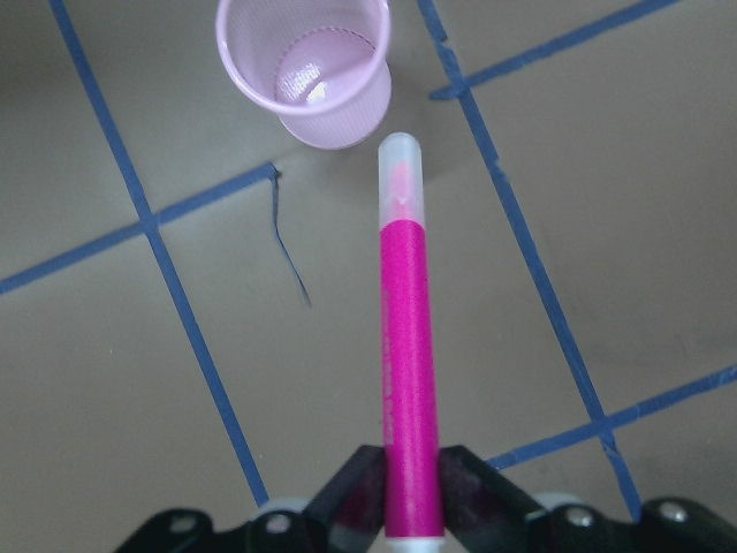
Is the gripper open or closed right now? It's closed around a bright pink pen.
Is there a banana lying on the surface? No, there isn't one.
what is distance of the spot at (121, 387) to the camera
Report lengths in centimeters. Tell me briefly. Looks like 38.9 cm.
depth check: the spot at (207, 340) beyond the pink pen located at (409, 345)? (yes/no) Yes.
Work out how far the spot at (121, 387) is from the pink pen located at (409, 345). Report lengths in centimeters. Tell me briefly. Roughly 30.4 cm in a straight line.
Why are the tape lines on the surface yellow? The tape lines on the surface are actually blue, not yellow.
